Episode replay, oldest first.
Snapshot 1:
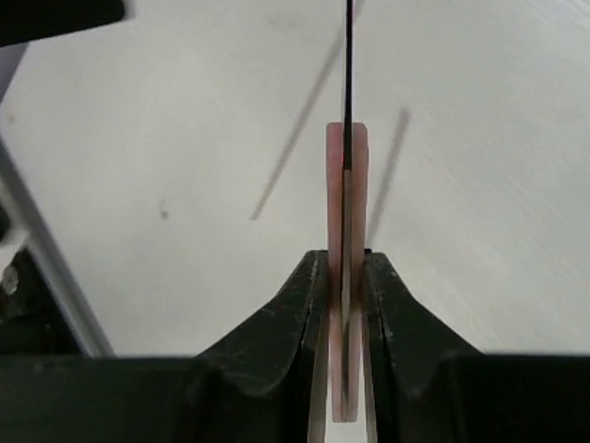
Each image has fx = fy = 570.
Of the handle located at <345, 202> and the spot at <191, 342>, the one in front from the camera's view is the handle located at <345, 202>.
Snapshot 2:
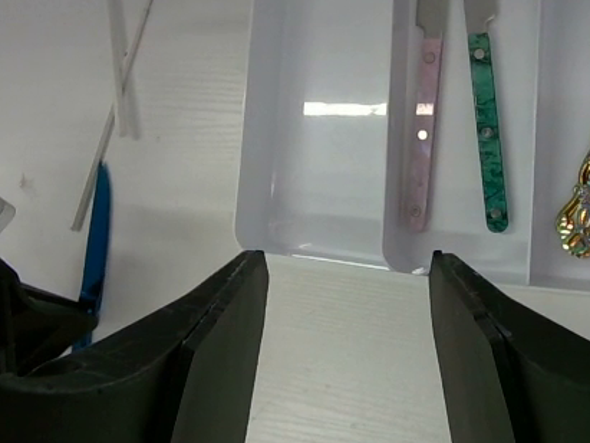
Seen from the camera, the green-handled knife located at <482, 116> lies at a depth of 31.6cm.
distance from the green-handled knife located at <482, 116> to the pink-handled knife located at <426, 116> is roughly 3.6cm
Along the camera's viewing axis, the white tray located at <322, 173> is 37.2cm out.
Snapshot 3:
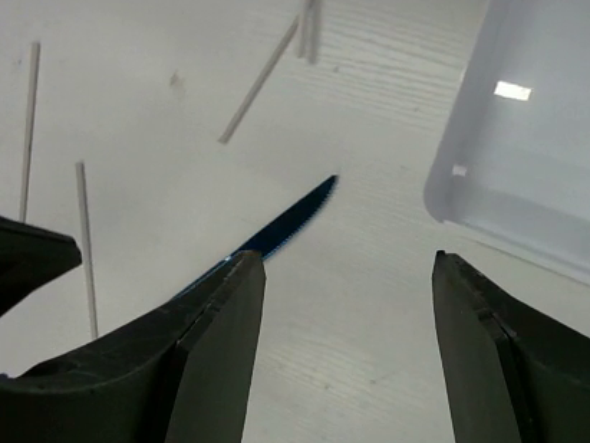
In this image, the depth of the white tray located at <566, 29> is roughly 31.0cm.
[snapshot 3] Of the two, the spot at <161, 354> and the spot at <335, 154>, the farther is the spot at <335, 154>.
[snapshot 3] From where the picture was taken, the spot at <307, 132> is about 39.8cm away.
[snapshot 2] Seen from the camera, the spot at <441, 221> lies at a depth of 33.8cm.
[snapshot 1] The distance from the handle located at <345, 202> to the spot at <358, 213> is 0.5cm.
